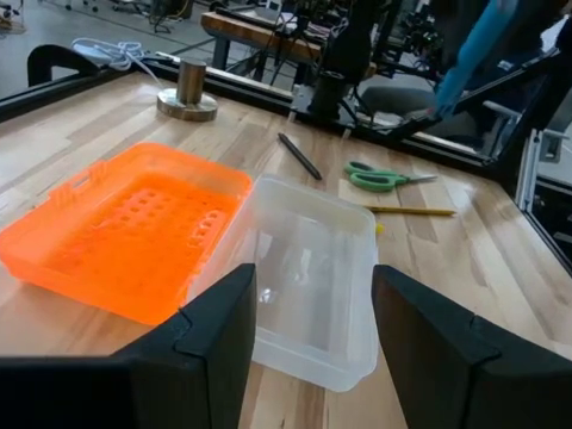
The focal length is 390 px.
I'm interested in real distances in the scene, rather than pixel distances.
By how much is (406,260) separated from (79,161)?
0.378 meters

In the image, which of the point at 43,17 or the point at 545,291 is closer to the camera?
the point at 545,291

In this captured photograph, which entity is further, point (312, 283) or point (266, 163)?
point (266, 163)

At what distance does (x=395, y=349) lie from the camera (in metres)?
0.089

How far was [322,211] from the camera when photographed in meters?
0.432

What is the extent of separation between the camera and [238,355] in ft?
0.273

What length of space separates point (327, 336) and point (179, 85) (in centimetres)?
47.3

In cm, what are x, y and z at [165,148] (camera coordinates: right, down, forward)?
(-14.2, -7.8, 45.3)

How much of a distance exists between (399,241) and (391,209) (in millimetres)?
68

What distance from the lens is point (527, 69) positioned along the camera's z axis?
2.125 ft

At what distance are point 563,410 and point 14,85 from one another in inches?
140.62

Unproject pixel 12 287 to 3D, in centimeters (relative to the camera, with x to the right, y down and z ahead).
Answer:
(-19.1, 5.1, 26.6)

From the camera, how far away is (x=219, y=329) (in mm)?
69

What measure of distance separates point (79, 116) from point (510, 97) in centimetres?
74.7

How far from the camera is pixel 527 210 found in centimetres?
63.6

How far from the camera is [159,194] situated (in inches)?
15.80

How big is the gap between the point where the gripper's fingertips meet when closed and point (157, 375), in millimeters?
69

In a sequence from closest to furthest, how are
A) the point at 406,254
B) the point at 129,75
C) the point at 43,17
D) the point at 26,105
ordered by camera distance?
the point at 406,254 → the point at 26,105 → the point at 129,75 → the point at 43,17

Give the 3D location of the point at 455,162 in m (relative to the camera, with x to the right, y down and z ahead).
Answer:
(0.326, -0.100, 0.741)

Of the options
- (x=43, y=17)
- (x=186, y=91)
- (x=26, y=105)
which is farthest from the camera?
(x=43, y=17)

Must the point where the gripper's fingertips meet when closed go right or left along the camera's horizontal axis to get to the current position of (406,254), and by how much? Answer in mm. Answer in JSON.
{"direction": "right", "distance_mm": 126}

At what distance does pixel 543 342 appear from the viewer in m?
0.364

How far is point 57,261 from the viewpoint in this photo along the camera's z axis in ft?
0.953

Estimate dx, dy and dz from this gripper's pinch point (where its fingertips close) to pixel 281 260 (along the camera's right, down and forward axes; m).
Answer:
(-0.014, 0.024, 0.259)

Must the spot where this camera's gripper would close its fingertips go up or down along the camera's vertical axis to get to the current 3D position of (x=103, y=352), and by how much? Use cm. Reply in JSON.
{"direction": "down", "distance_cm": 6.8}

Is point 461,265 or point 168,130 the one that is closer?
point 461,265

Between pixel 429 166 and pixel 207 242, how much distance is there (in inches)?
19.87
